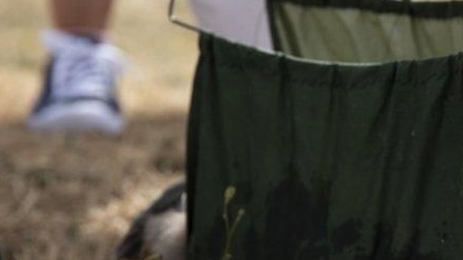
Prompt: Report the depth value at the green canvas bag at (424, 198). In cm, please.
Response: 125.5 cm

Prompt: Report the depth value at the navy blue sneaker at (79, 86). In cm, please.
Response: 213.0 cm

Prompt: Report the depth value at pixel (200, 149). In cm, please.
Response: 135.9 cm

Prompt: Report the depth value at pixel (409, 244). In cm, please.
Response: 125.7 cm

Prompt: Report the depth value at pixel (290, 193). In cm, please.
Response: 130.6 cm

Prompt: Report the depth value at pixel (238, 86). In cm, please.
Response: 133.4 cm

